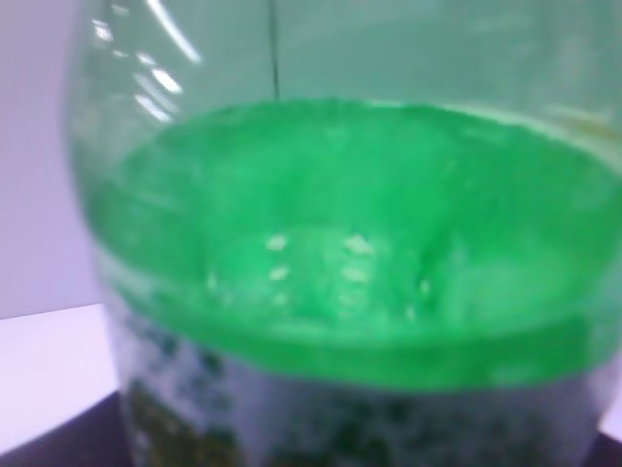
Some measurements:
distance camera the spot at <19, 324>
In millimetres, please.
Approximately 338 mm.
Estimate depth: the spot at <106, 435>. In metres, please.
The depth is 0.068 m.
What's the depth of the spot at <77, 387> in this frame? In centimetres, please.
The spot at <77, 387> sits about 29.4 cm away.
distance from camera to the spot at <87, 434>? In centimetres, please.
Estimated at 6.8 cm.
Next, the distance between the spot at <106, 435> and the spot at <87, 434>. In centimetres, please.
About 0.3 cm.
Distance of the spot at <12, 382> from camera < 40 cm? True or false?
True.
